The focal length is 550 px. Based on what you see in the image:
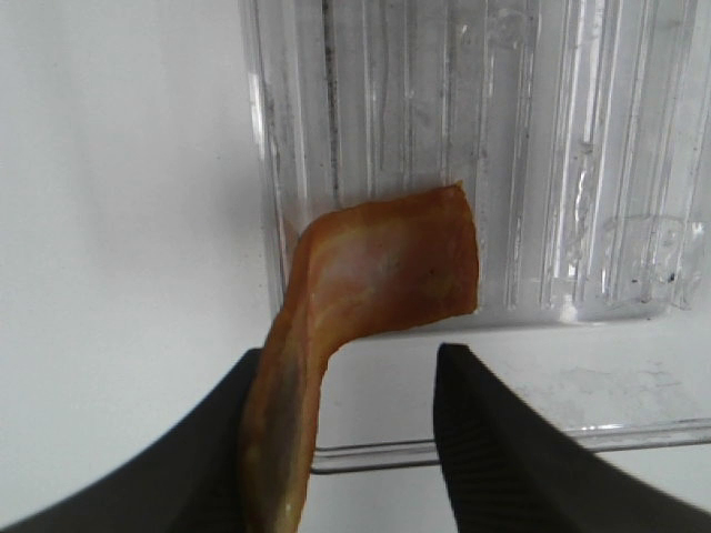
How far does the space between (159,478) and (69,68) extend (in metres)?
0.117

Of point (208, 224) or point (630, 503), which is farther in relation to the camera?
point (208, 224)

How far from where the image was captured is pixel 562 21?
5.93 inches

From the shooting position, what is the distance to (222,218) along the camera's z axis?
162 mm

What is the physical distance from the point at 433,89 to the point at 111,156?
0.301 feet

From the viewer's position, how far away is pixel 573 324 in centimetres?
18.3

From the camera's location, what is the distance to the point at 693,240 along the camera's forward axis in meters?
0.176

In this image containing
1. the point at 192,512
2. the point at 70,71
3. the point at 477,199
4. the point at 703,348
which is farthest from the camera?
the point at 703,348

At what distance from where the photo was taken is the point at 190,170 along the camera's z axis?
157 millimetres

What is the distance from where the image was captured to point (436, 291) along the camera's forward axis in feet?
0.556

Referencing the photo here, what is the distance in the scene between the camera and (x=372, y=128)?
0.157 meters

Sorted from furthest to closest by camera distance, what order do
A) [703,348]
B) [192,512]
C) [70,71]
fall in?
[703,348] > [70,71] > [192,512]

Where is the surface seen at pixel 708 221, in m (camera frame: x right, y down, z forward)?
(0.112, -0.006, 0.174)

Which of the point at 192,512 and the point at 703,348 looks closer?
the point at 192,512

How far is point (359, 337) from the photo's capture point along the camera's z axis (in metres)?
0.171

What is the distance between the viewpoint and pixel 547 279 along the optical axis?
6.95 inches

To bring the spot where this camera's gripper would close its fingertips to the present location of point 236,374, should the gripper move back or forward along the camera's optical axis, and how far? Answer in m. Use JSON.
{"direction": "back", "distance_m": 0.019}

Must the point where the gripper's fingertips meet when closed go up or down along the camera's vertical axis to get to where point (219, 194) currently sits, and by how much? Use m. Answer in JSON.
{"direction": "up", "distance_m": 0.045}

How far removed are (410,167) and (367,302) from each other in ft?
0.141

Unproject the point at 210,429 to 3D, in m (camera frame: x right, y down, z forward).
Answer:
(-0.022, 0.029, 0.084)

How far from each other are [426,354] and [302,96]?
9.2 centimetres

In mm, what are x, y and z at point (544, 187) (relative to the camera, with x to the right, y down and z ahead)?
(58, -16, 166)

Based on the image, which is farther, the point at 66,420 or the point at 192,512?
the point at 66,420

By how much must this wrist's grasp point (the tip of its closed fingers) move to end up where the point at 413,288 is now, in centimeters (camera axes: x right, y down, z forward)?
(1.9, -1.7, 4.8)

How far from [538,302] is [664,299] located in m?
0.043

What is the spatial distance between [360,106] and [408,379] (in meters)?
0.092

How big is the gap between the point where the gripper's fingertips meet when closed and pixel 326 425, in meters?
0.076
